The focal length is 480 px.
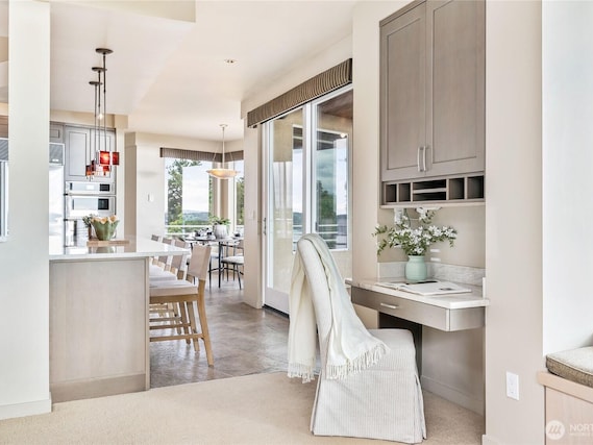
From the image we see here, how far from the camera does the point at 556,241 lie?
2.05 metres

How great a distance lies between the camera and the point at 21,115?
9.17 feet

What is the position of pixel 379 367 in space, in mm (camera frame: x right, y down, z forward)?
(419, 728, 2421)

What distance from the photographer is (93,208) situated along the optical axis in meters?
6.79

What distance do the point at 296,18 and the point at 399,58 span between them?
3.44ft

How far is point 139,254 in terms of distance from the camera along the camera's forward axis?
3.10m

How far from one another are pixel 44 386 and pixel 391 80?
109 inches

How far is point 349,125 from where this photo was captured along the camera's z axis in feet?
13.9

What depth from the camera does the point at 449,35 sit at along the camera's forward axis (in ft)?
8.37

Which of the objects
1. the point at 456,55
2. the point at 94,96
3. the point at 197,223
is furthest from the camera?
the point at 197,223

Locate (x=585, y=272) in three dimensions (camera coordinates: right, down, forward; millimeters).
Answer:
(1292, 224, 2135)

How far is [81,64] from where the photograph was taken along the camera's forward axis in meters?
4.11

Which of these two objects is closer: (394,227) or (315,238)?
(315,238)

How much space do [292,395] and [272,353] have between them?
0.95 meters

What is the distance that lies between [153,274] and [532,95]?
3.48 metres

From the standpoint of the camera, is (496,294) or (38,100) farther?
(38,100)

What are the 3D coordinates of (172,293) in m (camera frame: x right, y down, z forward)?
(-0.94, 0.54, 3.68)

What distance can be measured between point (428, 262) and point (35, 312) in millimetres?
2392

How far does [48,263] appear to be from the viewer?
2.87 meters

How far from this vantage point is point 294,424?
2600mm

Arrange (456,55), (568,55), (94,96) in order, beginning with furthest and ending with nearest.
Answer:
1. (94,96)
2. (456,55)
3. (568,55)

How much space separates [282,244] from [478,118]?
345 centimetres

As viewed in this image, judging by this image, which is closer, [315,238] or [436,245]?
[315,238]
